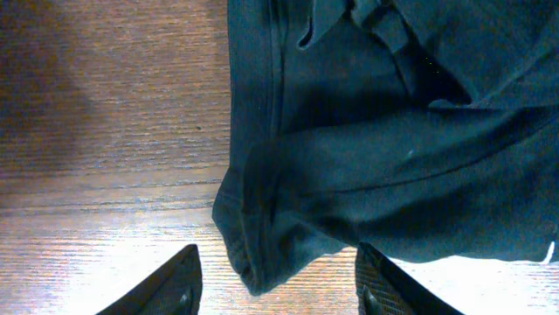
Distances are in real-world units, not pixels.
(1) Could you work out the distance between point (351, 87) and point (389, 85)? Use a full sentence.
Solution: Point (351, 87) and point (389, 85) sit about 16 mm from each other.
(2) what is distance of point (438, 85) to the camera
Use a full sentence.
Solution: Point (438, 85) lies at roughly 121 mm from the camera.
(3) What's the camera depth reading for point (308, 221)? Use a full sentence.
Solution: The camera sees point (308, 221) at a depth of 131 mm.
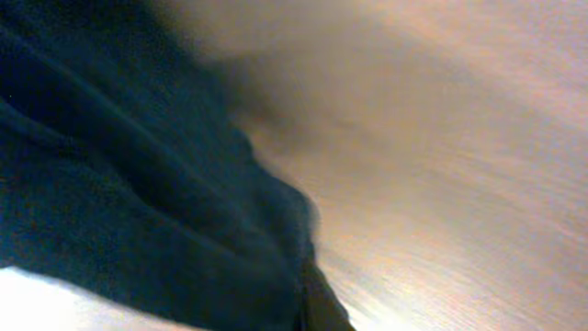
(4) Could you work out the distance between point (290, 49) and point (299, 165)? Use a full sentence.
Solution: Point (290, 49) and point (299, 165) sit about 126 mm from each other.
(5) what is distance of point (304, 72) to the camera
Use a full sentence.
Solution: Point (304, 72) lies at roughly 311 mm from the camera.
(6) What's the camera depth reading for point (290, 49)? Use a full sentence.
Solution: The camera sees point (290, 49) at a depth of 316 mm.
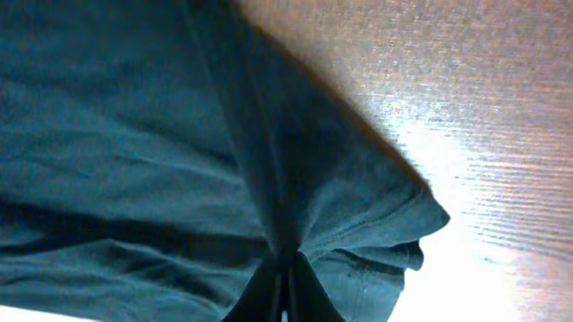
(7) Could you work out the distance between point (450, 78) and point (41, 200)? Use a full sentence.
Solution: Point (450, 78) and point (41, 200) sit about 226 mm from each other.
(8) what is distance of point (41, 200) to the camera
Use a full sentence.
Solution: Point (41, 200) lies at roughly 167 mm from the camera.
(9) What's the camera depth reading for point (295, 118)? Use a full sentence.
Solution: The camera sees point (295, 118) at a depth of 139 mm.
